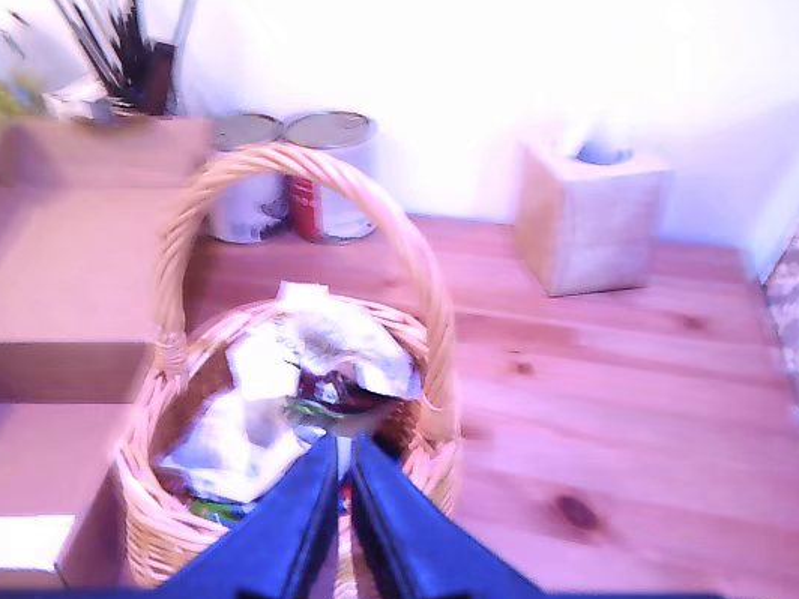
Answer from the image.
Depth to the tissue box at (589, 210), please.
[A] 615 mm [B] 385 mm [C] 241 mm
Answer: A
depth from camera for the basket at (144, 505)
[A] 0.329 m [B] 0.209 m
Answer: A
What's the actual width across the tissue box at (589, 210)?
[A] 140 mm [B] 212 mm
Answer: A
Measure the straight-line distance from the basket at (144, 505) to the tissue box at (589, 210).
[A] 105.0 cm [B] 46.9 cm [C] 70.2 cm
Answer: B
